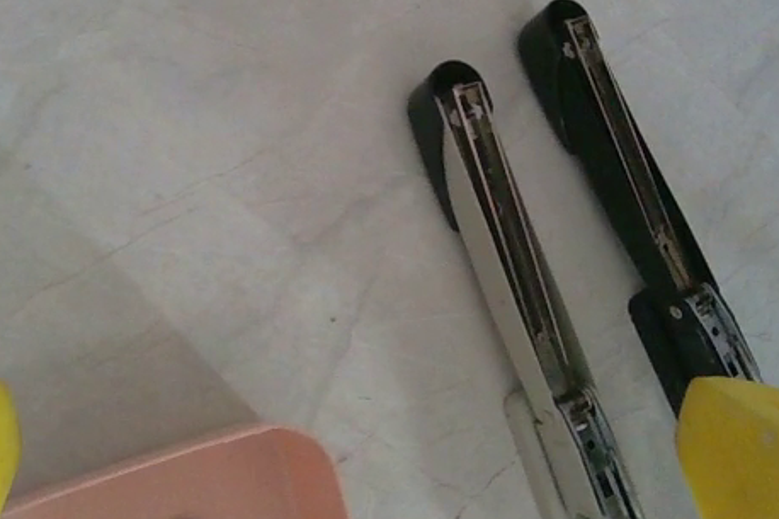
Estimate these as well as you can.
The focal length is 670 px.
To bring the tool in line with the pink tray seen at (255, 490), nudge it left.
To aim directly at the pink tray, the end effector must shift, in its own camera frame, down.
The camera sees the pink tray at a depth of twenty-four centimetres.
